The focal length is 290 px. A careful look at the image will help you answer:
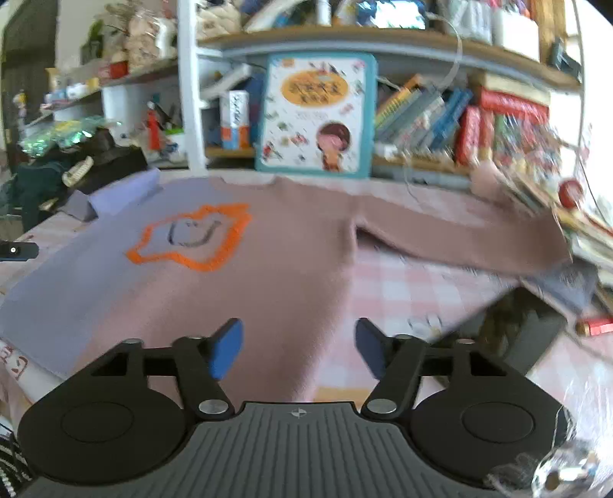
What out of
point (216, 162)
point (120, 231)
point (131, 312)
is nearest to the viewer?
point (131, 312)

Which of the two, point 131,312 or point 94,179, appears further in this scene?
point 94,179

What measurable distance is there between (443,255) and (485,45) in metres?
0.458

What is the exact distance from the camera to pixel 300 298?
229mm

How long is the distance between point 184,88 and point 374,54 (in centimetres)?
47.1

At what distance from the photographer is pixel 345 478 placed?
1.44 inches

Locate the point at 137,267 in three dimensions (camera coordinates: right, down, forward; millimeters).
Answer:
(-167, 12, 268)

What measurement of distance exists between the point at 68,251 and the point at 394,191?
1.735 feet

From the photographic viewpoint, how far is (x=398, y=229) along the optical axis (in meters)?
0.342

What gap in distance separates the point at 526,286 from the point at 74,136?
0.964 metres

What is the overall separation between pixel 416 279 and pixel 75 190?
0.717m

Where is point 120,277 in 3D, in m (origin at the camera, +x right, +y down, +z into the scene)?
(-0.181, 0.022, 0.253)

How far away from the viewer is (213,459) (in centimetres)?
4.0

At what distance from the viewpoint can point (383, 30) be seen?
412mm

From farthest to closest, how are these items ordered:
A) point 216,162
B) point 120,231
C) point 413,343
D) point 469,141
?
point 216,162 > point 469,141 > point 120,231 > point 413,343

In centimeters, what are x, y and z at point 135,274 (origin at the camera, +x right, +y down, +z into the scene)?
(-16.4, 1.9, 25.6)

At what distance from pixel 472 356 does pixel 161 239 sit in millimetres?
333

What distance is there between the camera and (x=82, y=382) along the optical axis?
0.054 meters

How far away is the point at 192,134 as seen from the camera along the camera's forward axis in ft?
2.025

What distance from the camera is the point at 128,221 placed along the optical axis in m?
0.368

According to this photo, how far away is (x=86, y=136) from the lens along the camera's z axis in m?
0.568

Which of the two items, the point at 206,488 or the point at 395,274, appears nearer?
the point at 206,488

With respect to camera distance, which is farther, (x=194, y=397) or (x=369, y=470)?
(x=194, y=397)
